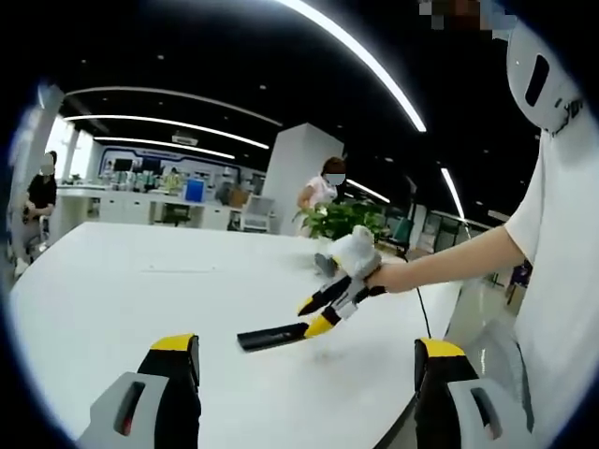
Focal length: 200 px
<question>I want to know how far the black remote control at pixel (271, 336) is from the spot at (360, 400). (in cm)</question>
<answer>19</answer>
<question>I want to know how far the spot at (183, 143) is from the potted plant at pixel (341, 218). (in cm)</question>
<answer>526</answer>
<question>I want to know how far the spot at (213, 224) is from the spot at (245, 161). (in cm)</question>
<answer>342</answer>
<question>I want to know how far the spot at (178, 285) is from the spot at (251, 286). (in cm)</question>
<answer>20</answer>
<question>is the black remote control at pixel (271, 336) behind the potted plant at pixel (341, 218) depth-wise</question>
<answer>no</answer>
